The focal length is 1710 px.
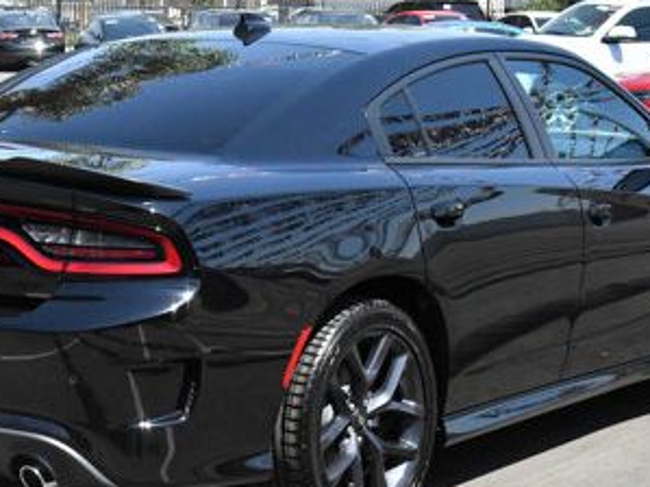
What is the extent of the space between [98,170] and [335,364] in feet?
2.96

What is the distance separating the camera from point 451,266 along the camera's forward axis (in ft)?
18.0

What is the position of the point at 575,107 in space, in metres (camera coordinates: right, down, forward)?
(0.95, -0.52, 6.60)

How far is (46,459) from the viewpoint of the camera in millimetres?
4585

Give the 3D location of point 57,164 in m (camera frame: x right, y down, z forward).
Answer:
(-0.76, -0.23, 4.83)

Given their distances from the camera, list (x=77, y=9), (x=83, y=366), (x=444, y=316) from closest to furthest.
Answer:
(x=83, y=366) < (x=444, y=316) < (x=77, y=9)

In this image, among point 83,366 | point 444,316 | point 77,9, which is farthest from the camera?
point 77,9

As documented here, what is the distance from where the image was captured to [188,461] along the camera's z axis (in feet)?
15.4

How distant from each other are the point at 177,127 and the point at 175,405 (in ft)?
3.59

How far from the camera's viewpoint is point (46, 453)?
4577mm

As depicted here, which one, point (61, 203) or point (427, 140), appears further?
point (427, 140)

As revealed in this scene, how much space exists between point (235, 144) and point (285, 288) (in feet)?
1.85

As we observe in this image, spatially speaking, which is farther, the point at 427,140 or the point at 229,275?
the point at 427,140

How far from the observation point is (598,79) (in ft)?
22.5

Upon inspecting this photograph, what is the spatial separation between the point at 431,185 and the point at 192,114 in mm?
799

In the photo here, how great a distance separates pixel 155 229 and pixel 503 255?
5.05ft

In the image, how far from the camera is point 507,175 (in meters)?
5.87

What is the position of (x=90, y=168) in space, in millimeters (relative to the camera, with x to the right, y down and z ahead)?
(-669, -214, 4850)

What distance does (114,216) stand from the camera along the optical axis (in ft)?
15.1

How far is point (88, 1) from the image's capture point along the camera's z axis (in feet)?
199

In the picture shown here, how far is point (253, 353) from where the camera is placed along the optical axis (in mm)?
4784

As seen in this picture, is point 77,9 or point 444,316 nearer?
point 444,316

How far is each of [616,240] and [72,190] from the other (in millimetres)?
2456
